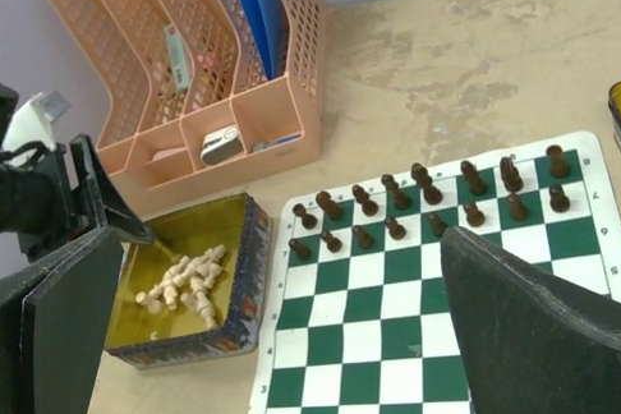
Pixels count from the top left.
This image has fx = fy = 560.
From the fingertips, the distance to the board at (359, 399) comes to fourteen inches.
